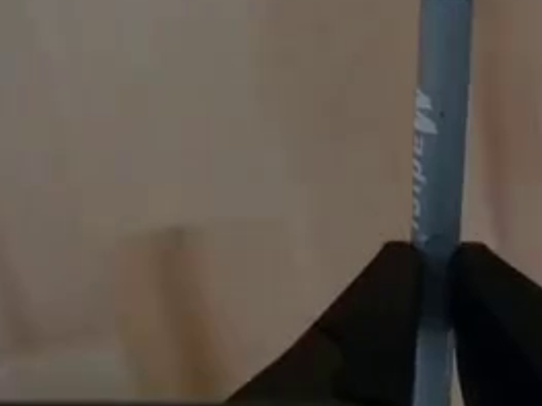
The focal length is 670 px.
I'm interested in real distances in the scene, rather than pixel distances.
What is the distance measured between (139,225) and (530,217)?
91 millimetres

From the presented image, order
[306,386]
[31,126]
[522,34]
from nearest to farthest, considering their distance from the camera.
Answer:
[306,386] < [522,34] < [31,126]

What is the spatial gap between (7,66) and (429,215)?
100 mm

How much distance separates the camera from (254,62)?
14.7cm

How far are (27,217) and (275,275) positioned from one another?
2.29 inches

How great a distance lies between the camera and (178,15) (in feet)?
0.48

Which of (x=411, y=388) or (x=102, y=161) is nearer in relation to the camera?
(x=411, y=388)

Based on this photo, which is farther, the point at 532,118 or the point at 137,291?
the point at 137,291

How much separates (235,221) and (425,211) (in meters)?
0.06

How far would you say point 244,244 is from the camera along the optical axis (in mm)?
161

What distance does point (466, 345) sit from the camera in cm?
9.1

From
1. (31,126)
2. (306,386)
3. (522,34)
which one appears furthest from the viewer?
(31,126)

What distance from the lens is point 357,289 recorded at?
0.283ft

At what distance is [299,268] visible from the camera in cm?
16.1

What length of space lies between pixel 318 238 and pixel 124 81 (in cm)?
5.6

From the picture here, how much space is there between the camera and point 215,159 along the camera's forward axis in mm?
155

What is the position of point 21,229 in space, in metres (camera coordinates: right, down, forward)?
(-0.056, 0.006, 0.166)

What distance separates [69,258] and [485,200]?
0.10m

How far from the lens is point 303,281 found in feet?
0.53

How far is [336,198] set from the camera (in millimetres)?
154

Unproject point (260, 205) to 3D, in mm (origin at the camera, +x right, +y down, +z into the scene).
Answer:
(-2, 0, 157)

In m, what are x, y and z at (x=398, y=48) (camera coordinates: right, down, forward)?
(0.028, -0.034, 0.142)

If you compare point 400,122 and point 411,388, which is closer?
point 411,388
